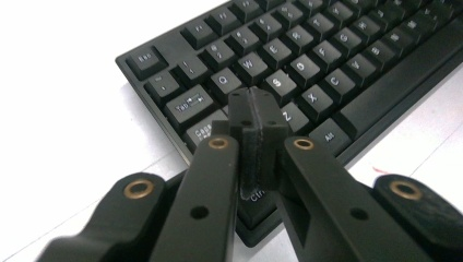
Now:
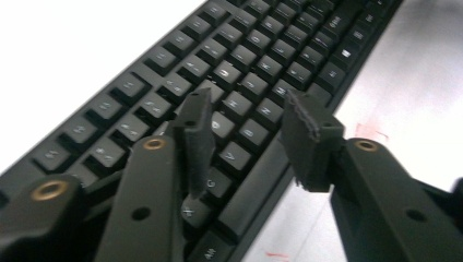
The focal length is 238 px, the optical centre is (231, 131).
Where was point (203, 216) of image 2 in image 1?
[326, 106]
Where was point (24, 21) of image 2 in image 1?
out of view
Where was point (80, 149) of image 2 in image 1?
[220, 31]
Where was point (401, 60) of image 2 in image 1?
out of view
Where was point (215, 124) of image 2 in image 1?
[344, 37]
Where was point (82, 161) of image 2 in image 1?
[222, 39]
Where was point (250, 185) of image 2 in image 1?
[373, 93]
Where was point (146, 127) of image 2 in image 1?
[280, 25]
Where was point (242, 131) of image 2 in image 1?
[370, 48]
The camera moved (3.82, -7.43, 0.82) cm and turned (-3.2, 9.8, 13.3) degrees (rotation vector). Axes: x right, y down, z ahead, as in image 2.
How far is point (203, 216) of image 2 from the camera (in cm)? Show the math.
In image 1: (326, 106)
Lens distortion: small
Corrected for the turn = (326, 106) rotated by (3.2, -9.8, -13.3) degrees = (273, 78)
Disparity in y = 78 - 216 = -138 px
Pixels from centre = 78 - 131 = -53 px
Depth = (focal length * move down - pixels from centre * move ahead) / disparity = (238 * (-7.43) - (-53) * 0.82) / (-138) = (-1768.34 - (-43.46)) / (-138) = -1724.88 / (-138) = 12.5 cm
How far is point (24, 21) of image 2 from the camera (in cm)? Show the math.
In image 1: out of view, so can't triangulate
Depth: about 18.5 cm
